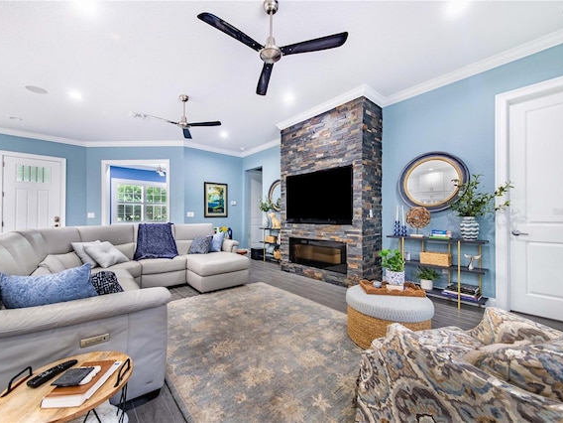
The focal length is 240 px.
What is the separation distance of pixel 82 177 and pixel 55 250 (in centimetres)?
317

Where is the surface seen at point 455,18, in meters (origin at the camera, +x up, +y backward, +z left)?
(1.75, -2.23, -1.57)

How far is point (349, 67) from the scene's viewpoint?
2.90m

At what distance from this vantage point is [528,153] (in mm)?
2744

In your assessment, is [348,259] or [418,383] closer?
[418,383]

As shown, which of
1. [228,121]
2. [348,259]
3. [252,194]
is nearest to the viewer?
[348,259]

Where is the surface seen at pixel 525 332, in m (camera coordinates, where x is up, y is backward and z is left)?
(-0.57, -1.18, -1.15)

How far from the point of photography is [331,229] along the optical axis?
393 centimetres

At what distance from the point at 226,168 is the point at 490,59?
5.43m

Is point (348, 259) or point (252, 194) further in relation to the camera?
point (252, 194)

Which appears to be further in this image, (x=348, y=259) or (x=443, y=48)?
(x=348, y=259)

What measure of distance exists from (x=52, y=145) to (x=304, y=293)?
6.13 metres

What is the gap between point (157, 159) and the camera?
5625mm

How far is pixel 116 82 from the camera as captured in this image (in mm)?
3073

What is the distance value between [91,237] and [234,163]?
401 cm

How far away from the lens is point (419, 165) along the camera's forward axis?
3.44m

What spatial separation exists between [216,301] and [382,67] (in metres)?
3.57

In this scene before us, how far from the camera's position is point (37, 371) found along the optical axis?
1.01 m

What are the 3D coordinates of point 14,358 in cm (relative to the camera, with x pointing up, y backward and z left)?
(-69, -105, 125)

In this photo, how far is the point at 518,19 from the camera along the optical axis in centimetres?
229

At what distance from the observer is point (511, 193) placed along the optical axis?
2.83 m

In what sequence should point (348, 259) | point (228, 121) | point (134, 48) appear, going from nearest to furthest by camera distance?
point (134, 48) < point (348, 259) < point (228, 121)

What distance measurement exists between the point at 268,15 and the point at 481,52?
241cm
